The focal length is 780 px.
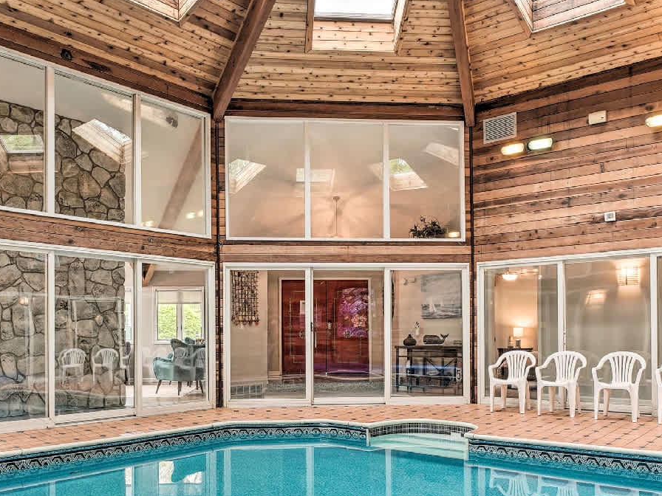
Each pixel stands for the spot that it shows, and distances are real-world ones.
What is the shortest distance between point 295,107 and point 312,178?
944 mm

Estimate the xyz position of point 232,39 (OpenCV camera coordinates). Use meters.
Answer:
(-1.17, -2.45, 9.16)

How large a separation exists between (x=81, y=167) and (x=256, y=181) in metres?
2.43

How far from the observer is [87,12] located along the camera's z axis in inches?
308

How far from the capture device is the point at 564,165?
9635 mm

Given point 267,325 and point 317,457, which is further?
point 267,325

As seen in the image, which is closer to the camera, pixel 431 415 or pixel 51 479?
pixel 51 479

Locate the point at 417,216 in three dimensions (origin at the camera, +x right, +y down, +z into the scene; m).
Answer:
(1.11, -0.40, 10.26)

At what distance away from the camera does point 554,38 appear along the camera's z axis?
908cm

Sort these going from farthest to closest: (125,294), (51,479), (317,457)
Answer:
(125,294)
(317,457)
(51,479)

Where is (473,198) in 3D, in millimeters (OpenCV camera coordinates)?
(1820, -634, 10320)

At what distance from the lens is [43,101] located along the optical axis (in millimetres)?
7975

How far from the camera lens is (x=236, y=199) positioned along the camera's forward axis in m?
9.95

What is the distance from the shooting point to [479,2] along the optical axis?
29.0 feet

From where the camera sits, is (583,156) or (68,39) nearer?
(68,39)

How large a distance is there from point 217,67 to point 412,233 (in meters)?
3.24

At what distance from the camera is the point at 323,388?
9.95 meters

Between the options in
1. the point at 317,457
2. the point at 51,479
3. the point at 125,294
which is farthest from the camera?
the point at 125,294

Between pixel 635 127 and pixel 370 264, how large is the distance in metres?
3.43

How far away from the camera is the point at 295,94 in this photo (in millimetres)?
9972

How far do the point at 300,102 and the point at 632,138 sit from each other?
394 cm

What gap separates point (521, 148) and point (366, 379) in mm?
3459

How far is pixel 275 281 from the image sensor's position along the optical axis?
995 cm
